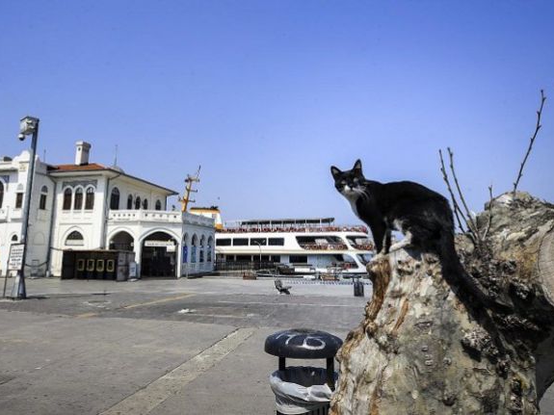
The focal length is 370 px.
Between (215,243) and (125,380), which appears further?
(215,243)

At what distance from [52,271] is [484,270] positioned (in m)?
31.1

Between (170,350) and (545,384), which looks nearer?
(545,384)

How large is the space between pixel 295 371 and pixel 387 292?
1.62 meters

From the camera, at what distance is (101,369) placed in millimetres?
5159

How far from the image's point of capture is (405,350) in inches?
72.7

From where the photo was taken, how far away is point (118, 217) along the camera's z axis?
27595 mm

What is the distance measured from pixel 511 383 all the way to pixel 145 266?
3077 centimetres

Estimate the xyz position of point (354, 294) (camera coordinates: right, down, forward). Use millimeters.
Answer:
(3349, 3803, 16419)

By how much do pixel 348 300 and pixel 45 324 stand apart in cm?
1000

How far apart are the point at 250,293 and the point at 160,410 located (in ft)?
44.1

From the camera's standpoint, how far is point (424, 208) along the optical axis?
2078 millimetres

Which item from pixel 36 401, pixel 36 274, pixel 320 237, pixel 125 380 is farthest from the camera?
pixel 320 237

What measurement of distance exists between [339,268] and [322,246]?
2555mm

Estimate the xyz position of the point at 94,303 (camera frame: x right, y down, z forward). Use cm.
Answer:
(-622, 329, 1234)

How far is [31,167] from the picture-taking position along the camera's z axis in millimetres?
14110

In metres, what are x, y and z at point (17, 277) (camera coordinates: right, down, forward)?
(-9.35, 2.54, 12.92)

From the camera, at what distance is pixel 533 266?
160 centimetres

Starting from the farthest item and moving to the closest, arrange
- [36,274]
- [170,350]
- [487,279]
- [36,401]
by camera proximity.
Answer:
1. [36,274]
2. [170,350]
3. [36,401]
4. [487,279]

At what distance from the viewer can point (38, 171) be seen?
26.9 m

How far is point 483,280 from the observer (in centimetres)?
181

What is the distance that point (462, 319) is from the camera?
1832 mm

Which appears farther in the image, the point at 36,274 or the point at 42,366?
the point at 36,274
